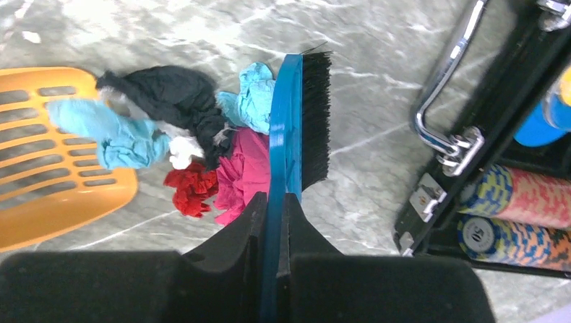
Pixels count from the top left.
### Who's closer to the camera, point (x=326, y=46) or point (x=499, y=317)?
Point (x=326, y=46).

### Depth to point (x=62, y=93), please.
7.3 inches.

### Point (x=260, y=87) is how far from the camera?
7.3 inches.

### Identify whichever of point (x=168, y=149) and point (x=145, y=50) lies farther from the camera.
Point (x=168, y=149).

